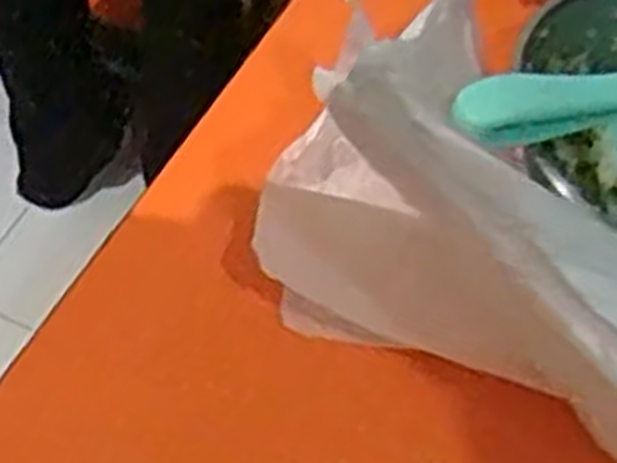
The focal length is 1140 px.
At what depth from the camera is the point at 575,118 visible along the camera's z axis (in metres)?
0.526

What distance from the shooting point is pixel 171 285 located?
22.48 inches

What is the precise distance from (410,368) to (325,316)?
4.6 cm

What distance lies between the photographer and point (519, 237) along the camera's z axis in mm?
373

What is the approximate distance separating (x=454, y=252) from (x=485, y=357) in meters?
0.051

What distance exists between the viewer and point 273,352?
552 millimetres

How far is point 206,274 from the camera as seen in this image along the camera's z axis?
1.843 ft

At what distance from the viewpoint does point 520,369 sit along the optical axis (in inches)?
20.31

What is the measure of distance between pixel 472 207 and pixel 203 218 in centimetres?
21.1

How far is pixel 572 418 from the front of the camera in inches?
20.07

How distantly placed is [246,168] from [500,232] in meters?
0.229

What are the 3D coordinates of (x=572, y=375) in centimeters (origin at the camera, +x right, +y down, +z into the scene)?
(11.3, 6.2, 51.1)

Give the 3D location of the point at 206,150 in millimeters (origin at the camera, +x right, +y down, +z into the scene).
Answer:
(-51, -41, 571)

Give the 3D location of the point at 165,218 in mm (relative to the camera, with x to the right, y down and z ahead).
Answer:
(-71, -7, 565)

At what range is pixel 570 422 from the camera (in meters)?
0.511

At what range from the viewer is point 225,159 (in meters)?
0.575
